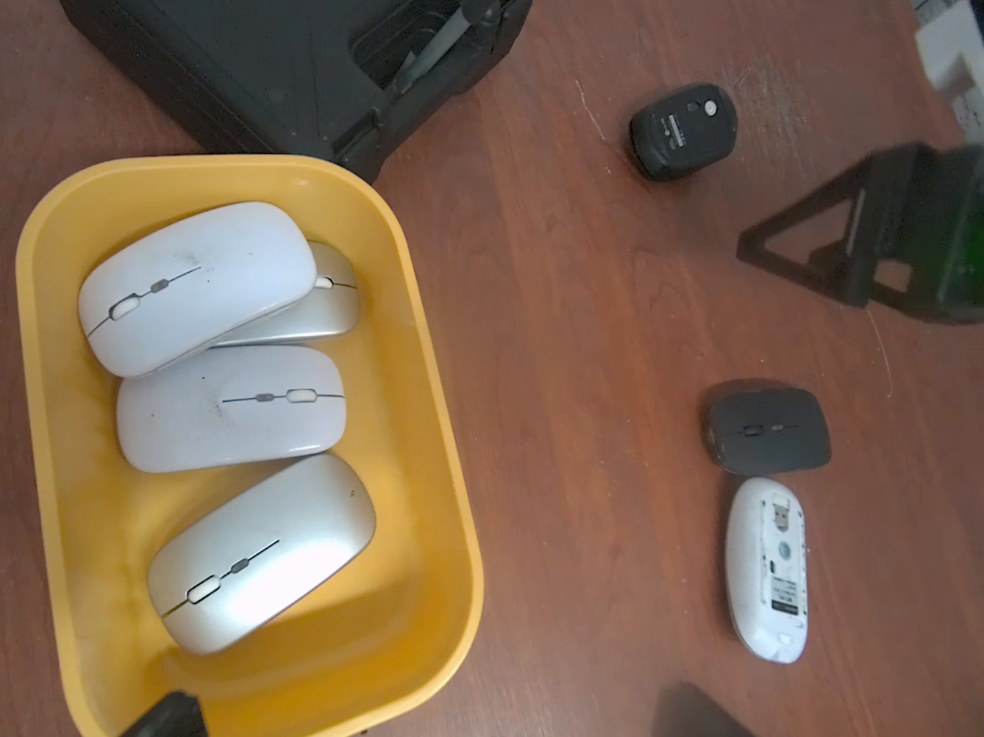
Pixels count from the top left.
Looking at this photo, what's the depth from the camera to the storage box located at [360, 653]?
approximately 261 millimeters
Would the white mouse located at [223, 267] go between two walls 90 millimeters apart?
yep
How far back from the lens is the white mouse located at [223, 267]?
approximately 233 millimeters
